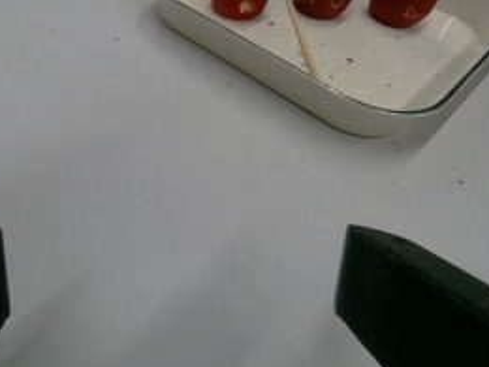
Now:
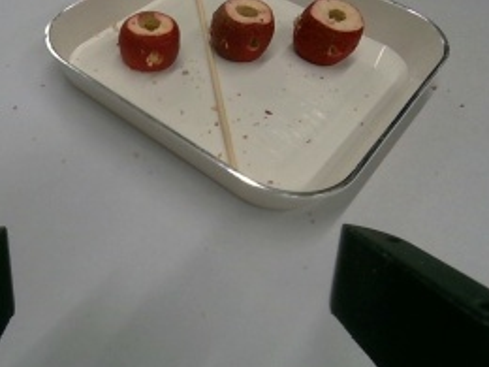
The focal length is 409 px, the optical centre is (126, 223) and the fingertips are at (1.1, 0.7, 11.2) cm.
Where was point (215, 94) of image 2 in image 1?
[301, 42]
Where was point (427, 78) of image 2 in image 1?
out of view
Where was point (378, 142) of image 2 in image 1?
[456, 88]
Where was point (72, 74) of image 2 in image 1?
[169, 7]
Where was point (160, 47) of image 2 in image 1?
out of view
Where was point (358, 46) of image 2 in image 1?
[432, 11]
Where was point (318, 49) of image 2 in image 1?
[396, 10]
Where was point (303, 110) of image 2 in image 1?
[382, 61]
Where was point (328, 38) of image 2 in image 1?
[406, 0]
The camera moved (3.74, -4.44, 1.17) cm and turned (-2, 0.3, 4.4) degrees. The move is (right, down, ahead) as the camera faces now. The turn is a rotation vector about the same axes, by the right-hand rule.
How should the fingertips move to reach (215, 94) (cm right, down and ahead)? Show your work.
Match in image 1: (301, 42)
Lens distortion: small
Corrected for the turn = (301, 42) rotated by (2, -0.3, -4.4) degrees = (286, 12)
Disparity in y = 12 - 94 = -82 px
Pixels from centre = 12 - 223 = -211 px
Depth = (focal length * move down - pixels from centre * move ahead) / disparity = (409 * (-4.44) - (-211) * 1.17) / (-82) = (-1815.96 - (-246.87)) / (-82) = -1569.09 / (-82) = 19.1 cm
Right of the camera = (x - centre x) * depth / focal length = (215 - 126) * 19.1 / 409 = 4.2 cm
Down from the camera = (y - centre y) * depth / focal length = (94 - 223) * 19.1 / 409 = -6.0 cm
Offset = (right, down, depth) - fingertips = (4.2, -6.0, 19.1) - (1.1, 0.7, 11.2) = (3.1, -6.7, 7.9) cm
Would the fingertips close on that exact spot? no
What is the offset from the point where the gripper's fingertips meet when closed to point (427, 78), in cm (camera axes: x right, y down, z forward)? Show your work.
Match in image 1: out of view, so can't triangulate
Estimated depth: about 17.3 cm
Right of the camera: about 12.9 cm
Down from the camera: about -6.2 cm
Offset = (right, down, depth) - fingertips = (12.9, -6.2, 17.3) - (1.1, 0.7, 11.2) = (11.8, -6.9, 6.1) cm
Would the fingertips close on that exact spot? no
